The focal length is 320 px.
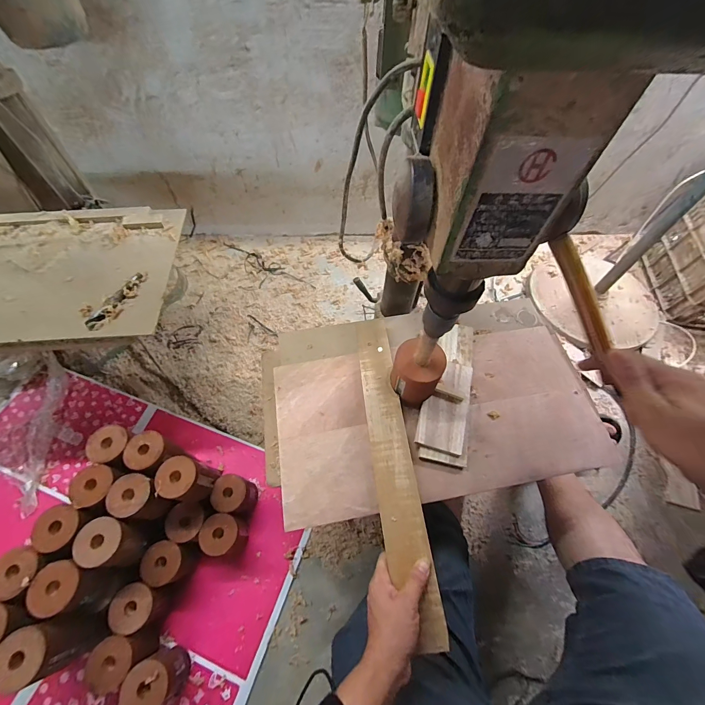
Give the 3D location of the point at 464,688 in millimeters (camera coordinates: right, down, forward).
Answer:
(148, 443, 426)

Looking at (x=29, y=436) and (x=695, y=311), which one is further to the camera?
(x=695, y=311)

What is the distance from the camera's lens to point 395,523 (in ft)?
1.523

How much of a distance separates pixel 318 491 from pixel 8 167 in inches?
45.06

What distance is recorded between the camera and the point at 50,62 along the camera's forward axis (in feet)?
2.519

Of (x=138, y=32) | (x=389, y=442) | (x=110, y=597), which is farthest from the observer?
(x=138, y=32)

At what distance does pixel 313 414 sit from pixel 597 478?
76.0 cm

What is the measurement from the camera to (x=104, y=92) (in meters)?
0.834

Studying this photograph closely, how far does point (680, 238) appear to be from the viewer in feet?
3.430

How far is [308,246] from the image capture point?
48.58 inches

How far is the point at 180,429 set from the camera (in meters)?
0.853

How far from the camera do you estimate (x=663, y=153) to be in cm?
100.7

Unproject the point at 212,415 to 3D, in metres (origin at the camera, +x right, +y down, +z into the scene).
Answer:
(-0.383, 0.172, 0.880)

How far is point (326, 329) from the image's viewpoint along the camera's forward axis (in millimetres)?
649

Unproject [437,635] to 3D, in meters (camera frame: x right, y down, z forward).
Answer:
(0.105, 0.349, 0.397)

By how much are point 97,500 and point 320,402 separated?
1.562 ft

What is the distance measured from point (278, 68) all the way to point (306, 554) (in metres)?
1.184

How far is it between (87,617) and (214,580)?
21.7 cm

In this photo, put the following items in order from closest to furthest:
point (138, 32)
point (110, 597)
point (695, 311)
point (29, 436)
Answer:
point (110, 597) → point (138, 32) → point (29, 436) → point (695, 311)

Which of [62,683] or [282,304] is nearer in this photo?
[62,683]

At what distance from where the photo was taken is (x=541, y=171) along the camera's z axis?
212 millimetres

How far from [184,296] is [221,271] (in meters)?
0.154

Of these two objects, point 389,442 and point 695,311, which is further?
point 695,311
